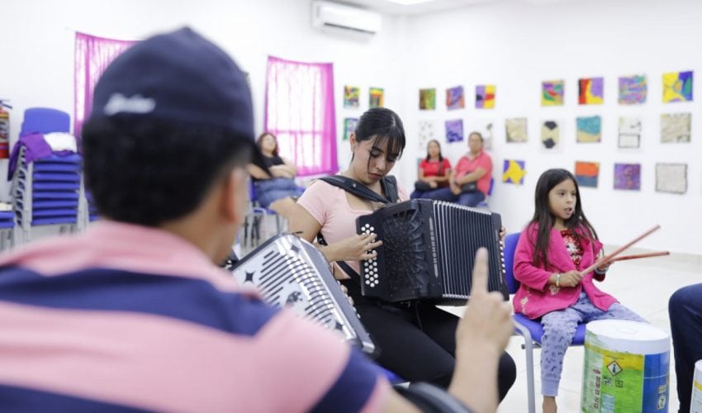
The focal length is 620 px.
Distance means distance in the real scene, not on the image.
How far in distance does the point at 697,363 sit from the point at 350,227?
1.16 meters

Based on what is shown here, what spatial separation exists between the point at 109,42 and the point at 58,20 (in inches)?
17.7

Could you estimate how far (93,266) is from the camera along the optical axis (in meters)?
0.57

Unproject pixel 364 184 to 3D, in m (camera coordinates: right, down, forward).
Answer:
(0.05, -0.08, 2.30)

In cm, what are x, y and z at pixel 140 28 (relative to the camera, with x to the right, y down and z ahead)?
(-198, -168, 588)

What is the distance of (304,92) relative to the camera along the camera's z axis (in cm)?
716

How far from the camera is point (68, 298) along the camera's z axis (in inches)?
22.1

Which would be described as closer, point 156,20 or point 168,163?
point 168,163

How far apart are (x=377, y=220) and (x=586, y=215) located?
512 cm

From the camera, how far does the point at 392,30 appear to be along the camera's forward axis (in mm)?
8102

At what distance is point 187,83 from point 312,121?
6.75m

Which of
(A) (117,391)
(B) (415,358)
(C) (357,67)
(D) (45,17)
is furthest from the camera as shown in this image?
(C) (357,67)

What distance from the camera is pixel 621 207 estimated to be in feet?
20.7

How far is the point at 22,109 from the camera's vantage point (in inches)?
206

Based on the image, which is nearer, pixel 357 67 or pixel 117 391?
pixel 117 391

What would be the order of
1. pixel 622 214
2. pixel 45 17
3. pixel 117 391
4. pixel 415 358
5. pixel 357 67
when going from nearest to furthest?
pixel 117 391 → pixel 415 358 → pixel 45 17 → pixel 622 214 → pixel 357 67

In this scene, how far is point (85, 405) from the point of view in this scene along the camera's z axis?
0.52m

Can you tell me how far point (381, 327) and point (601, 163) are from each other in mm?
5193

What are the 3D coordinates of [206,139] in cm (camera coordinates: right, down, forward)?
(-14, -6, 60)

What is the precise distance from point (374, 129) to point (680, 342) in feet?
4.32

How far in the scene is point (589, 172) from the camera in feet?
21.4

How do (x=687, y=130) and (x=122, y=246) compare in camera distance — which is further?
(x=687, y=130)

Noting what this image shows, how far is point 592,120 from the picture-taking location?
6.45 metres
